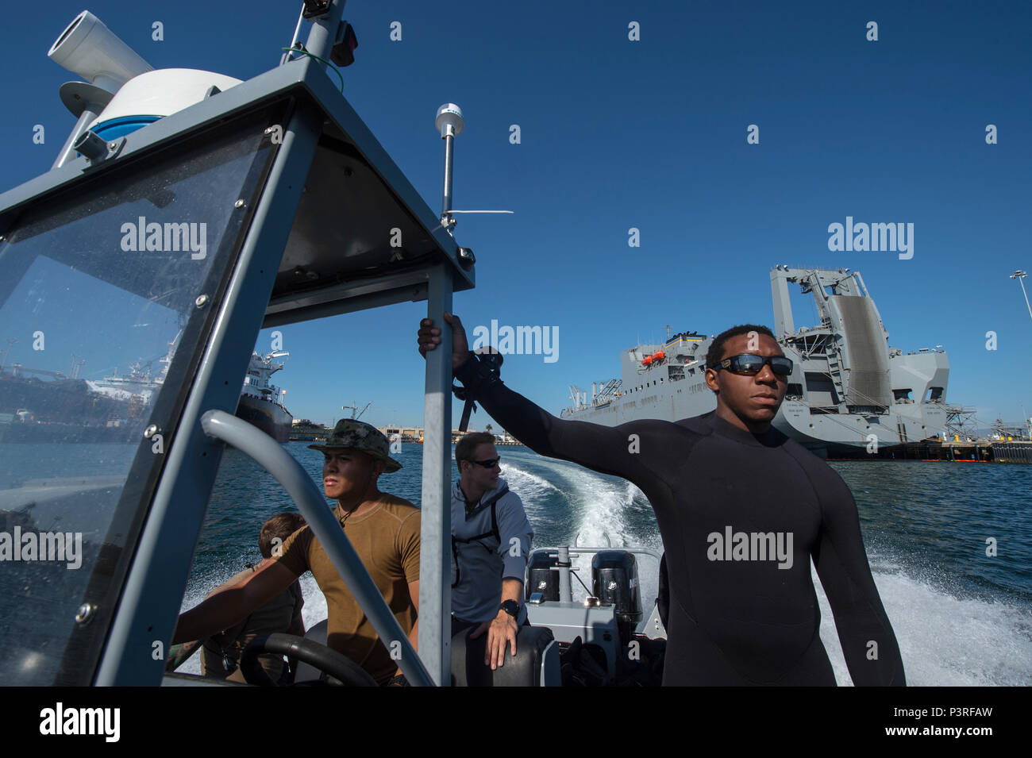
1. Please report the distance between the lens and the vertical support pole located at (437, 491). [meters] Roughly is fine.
1.3 m
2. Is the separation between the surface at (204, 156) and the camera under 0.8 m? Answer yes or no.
No
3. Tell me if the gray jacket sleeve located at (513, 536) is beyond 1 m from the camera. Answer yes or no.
Yes
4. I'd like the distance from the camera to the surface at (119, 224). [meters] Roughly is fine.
1.0 m
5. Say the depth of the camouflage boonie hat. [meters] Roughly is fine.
1.7 m
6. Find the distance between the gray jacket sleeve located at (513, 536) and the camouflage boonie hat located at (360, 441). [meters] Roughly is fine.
0.7 m
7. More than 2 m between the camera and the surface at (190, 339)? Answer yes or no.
No
